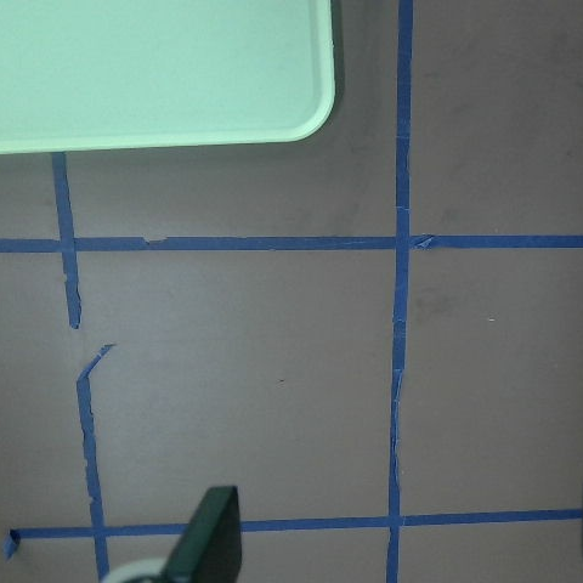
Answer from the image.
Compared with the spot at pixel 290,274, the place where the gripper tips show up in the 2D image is lower.
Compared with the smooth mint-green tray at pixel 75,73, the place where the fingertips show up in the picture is lower.
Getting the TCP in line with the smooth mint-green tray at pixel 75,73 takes 209 millimetres left and 182 millimetres up.
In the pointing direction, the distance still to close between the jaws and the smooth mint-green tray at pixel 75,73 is 235 millimetres.
